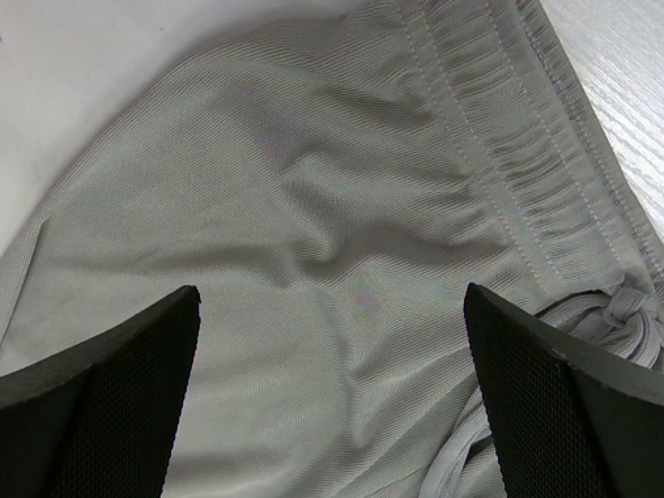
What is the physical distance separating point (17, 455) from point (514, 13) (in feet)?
0.48

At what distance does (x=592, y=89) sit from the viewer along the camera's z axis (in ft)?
0.55

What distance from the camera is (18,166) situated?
8.98 inches

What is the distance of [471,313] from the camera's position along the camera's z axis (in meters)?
0.15

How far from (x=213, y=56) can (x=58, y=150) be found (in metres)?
0.09

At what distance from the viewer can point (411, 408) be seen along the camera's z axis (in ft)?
0.73

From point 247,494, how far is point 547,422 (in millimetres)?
231

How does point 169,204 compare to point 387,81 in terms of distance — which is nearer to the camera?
point 387,81

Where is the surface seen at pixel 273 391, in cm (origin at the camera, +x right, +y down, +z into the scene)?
(-2.8, 6.8, 25.0)

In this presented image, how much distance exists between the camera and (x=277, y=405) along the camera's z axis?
25.3cm

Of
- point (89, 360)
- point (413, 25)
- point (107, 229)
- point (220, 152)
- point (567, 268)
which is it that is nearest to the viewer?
point (89, 360)

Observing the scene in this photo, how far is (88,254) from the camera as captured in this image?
0.783 ft

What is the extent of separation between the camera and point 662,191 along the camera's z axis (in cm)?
17.7

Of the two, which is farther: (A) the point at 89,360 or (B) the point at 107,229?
(B) the point at 107,229

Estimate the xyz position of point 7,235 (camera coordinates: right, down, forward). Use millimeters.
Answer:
(-157, -6, 247)

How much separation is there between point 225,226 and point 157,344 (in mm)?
106

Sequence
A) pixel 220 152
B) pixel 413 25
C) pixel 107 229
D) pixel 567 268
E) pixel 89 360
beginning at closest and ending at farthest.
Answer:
pixel 89 360 → pixel 413 25 → pixel 567 268 → pixel 220 152 → pixel 107 229

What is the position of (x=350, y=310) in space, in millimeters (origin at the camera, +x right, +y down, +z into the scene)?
(8, 25, 208)

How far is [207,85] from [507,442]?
0.508 feet

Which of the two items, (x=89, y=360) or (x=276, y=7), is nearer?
(x=89, y=360)

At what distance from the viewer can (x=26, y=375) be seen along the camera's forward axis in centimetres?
8.6

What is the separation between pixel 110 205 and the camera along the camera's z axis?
225 millimetres

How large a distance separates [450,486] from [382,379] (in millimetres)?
66
